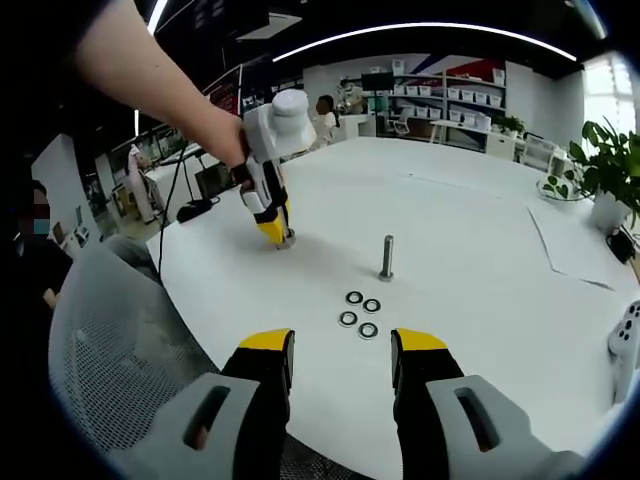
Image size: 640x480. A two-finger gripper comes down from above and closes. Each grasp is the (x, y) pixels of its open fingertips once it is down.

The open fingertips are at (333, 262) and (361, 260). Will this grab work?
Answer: No

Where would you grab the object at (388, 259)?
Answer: [[376, 249], [401, 270]]

